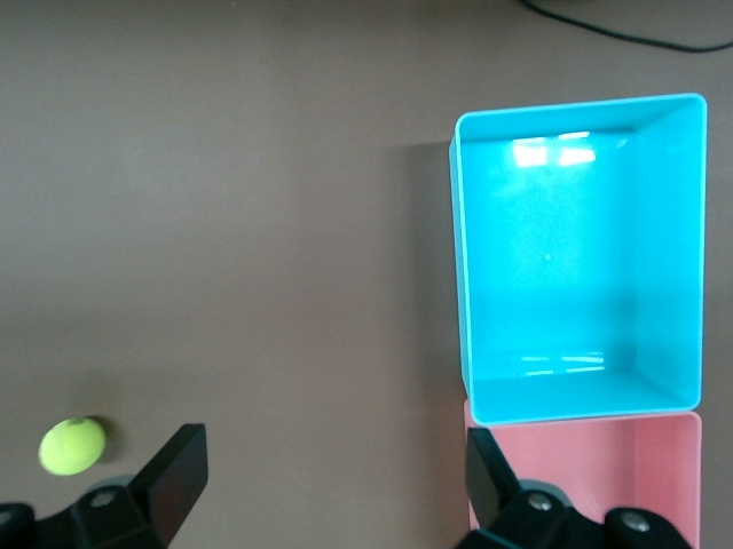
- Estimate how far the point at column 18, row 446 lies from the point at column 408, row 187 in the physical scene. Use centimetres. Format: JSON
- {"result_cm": 61.3}
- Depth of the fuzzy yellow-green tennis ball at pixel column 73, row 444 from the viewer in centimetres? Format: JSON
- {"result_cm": 53.0}
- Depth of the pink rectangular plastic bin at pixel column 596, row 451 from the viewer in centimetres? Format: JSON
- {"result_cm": 55.9}
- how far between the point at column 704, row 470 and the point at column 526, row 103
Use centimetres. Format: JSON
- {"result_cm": 52.2}
